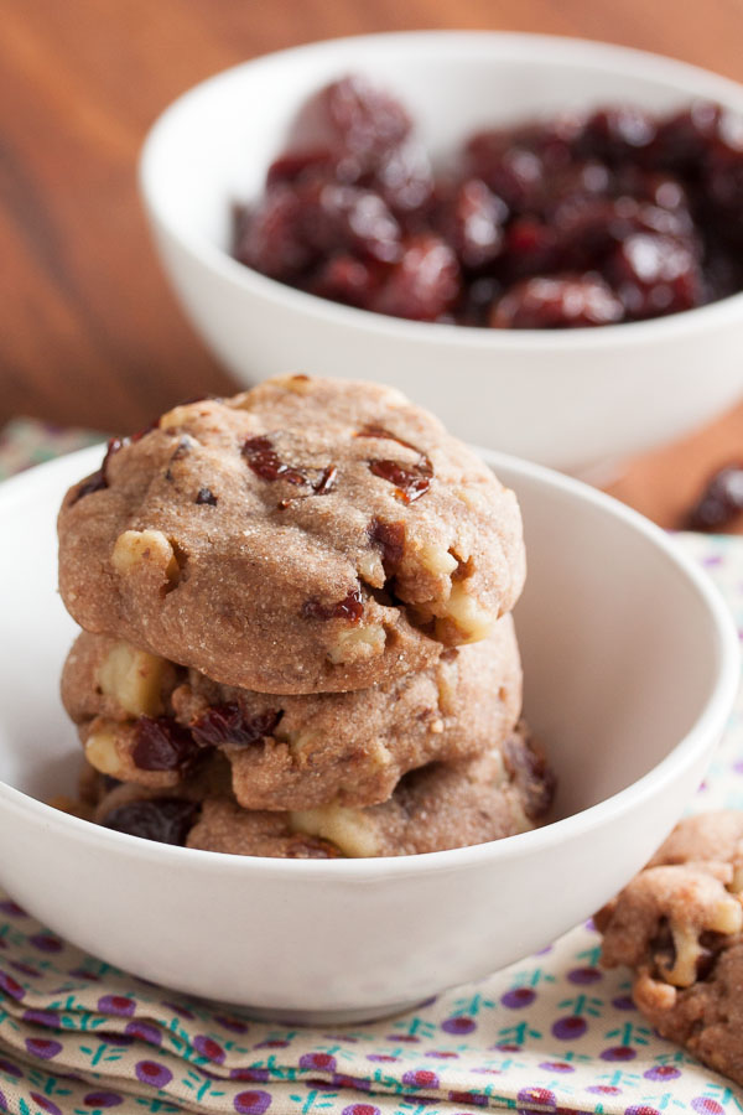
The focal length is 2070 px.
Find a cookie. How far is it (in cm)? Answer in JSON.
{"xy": [344, 829], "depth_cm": 28.5}
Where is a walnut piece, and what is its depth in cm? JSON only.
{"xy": [338, 829], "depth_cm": 28.5}
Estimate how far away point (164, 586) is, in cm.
27.2
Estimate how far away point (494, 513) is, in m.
0.284
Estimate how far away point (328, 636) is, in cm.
26.7
